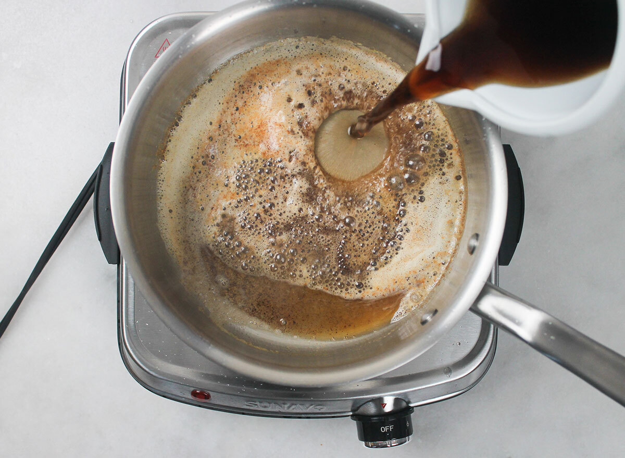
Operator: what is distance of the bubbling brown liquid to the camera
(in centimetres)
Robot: 33.2 cm
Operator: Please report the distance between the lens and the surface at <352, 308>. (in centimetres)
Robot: 33.5 cm
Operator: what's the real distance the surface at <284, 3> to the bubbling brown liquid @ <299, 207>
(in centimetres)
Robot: 11.3 cm
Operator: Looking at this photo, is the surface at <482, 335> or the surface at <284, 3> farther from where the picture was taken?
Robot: The surface at <482, 335>
